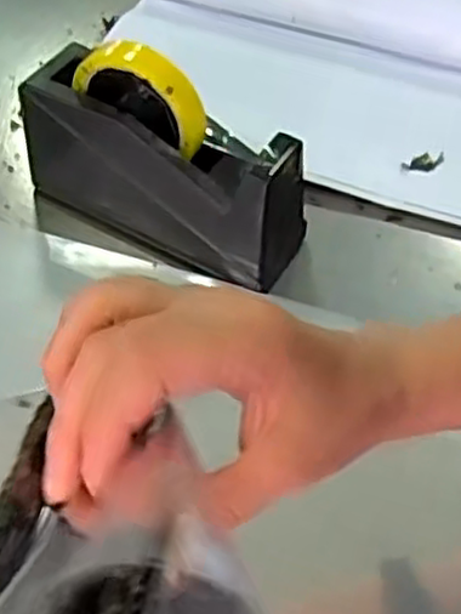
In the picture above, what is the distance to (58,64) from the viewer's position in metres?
0.56

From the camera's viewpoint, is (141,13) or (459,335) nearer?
(459,335)

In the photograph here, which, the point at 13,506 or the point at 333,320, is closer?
the point at 13,506

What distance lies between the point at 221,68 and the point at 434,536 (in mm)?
400

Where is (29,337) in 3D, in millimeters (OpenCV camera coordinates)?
(-133, 20, 546)

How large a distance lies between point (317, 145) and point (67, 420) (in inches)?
16.38

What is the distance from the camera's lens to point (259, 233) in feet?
1.76

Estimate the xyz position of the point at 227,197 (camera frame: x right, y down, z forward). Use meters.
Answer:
(-0.002, -0.070, 0.525)

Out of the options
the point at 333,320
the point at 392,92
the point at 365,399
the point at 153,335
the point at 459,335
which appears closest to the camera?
the point at 153,335

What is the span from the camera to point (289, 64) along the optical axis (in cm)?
70.0

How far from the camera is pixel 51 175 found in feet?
1.96

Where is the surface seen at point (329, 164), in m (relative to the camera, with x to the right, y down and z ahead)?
(0.074, -0.108, 0.624)

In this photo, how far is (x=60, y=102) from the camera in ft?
1.77

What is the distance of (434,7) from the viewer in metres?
0.71

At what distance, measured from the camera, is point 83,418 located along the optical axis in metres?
0.26

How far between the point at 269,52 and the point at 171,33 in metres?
0.09

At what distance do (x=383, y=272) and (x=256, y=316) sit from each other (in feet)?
1.10

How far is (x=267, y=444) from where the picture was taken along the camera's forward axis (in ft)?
0.90

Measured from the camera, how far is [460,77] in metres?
0.70

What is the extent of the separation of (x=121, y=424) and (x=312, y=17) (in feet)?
1.84

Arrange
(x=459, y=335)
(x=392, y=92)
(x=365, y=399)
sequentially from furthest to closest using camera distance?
(x=392, y=92)
(x=459, y=335)
(x=365, y=399)

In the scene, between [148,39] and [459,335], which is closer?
[459,335]

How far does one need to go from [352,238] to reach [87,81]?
8.57 inches
